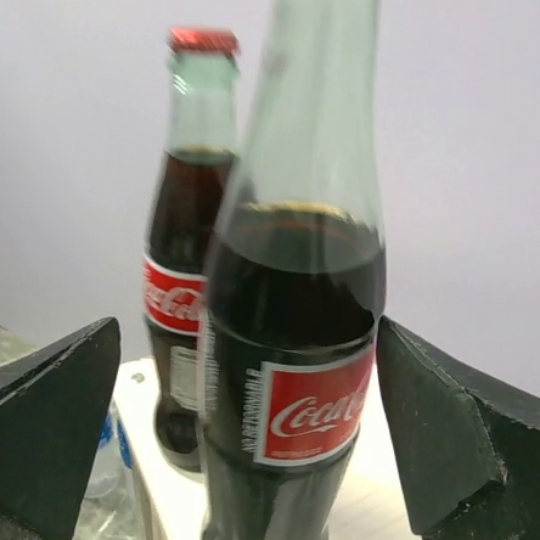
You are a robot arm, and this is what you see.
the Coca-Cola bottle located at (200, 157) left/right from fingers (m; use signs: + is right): -0.02
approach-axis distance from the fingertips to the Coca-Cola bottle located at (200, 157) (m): 0.09
